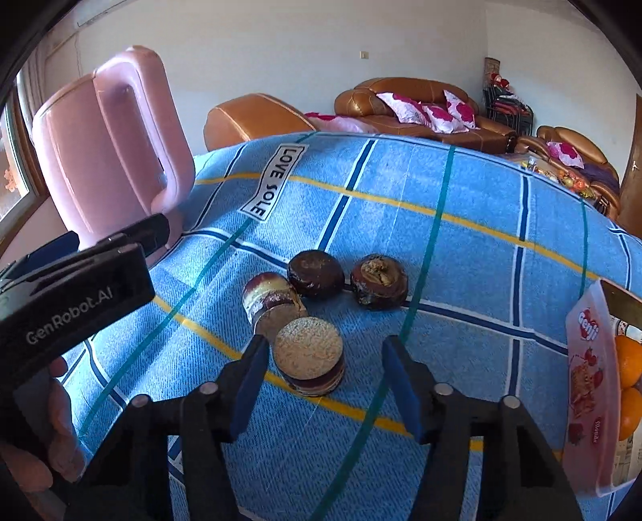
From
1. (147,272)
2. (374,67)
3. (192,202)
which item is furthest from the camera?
(374,67)

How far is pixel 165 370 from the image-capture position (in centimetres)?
12.7

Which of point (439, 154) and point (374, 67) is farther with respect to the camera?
point (374, 67)

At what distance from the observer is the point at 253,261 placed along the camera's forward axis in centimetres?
18.8

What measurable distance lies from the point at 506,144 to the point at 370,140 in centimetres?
308.4

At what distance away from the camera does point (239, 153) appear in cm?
26.4

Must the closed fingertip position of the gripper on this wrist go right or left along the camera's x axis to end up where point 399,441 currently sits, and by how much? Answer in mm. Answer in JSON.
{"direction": "right", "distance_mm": 37}

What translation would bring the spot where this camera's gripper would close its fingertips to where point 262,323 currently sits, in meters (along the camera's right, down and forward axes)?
(-0.034, -0.011, -0.002)

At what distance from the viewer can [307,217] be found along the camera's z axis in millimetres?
200

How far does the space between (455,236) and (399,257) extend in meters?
0.05

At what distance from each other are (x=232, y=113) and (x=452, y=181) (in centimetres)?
100.8

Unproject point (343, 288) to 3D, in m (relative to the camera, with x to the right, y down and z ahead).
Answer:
(0.013, 0.008, 0.158)

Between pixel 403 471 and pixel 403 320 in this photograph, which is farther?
pixel 403 320

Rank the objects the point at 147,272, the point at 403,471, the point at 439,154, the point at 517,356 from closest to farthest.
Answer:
1. the point at 147,272
2. the point at 403,471
3. the point at 517,356
4. the point at 439,154

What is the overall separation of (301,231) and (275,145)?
0.13 m

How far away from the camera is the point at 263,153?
245mm

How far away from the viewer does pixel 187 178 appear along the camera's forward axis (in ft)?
0.57

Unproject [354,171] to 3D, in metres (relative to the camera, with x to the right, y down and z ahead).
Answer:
(0.028, -0.094, 0.208)

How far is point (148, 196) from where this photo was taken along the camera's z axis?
7.25 inches

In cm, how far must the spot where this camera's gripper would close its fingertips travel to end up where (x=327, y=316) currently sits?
2.8

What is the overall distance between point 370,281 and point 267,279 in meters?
0.06

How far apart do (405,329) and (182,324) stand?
0.15m

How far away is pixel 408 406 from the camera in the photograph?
0.245 feet

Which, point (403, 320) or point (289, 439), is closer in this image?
point (289, 439)

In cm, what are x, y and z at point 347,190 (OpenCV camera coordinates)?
(2.1, -7.4, 20.4)

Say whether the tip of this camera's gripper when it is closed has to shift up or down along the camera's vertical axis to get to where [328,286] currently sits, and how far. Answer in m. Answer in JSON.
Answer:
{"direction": "up", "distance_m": 0.030}

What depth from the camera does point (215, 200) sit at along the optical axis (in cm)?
24.9
